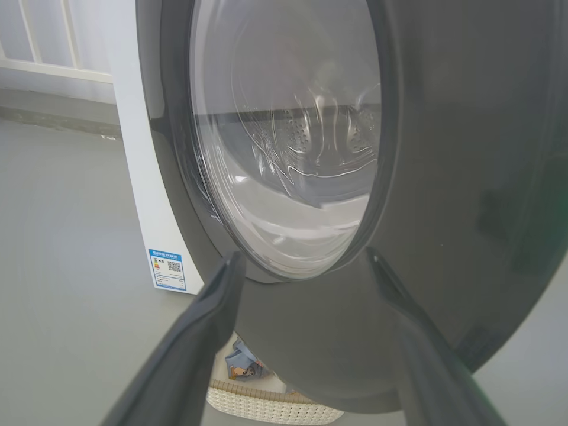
Q: please estimate depth for the point at (83, 179)
A: It's 101.9 cm away.
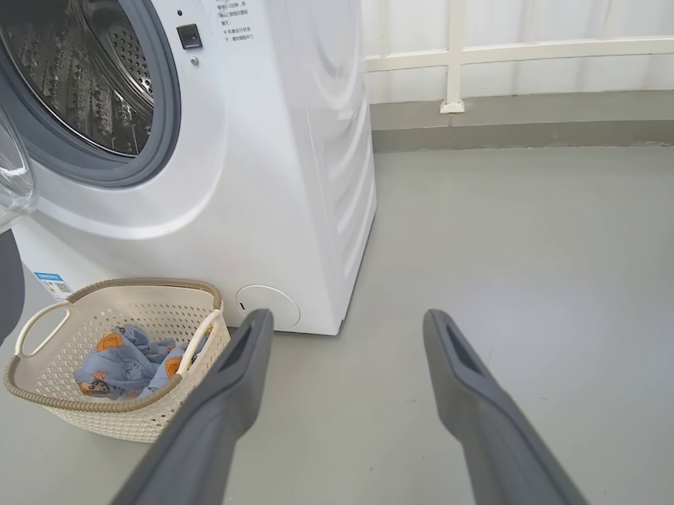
Q: please estimate depth for the point at (333, 43)
A: It's 50.2 cm away.
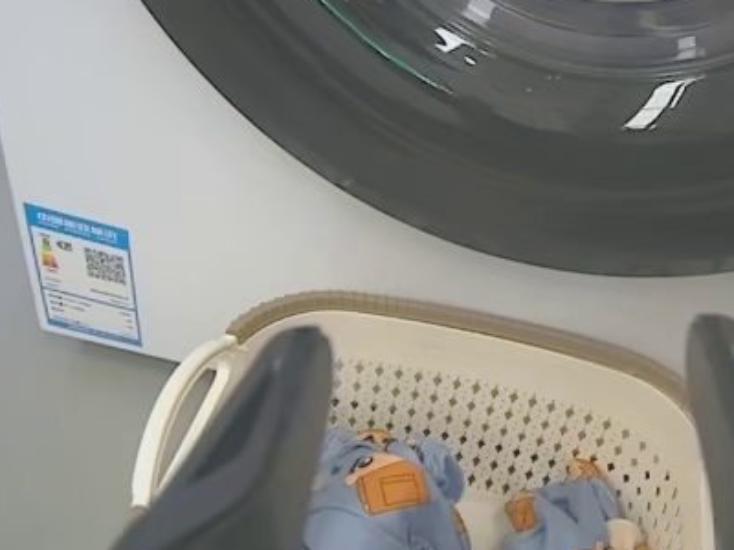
Q: please estimate depth for the point at (219, 164)
A: It's 51.4 cm away.
